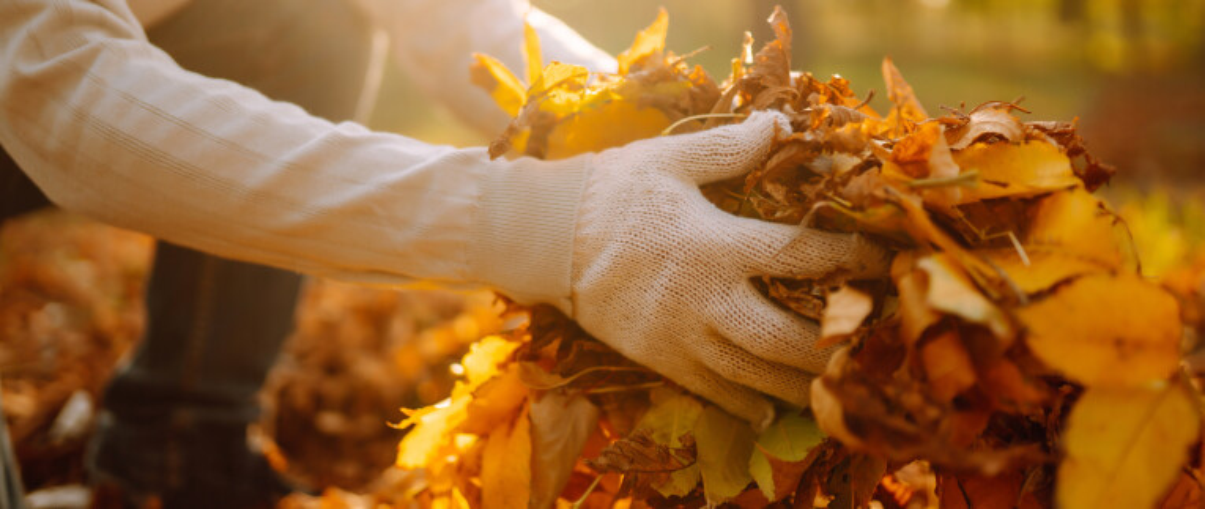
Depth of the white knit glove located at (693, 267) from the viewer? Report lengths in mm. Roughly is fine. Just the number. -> 524
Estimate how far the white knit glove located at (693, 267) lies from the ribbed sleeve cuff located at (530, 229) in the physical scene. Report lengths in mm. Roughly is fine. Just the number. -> 93
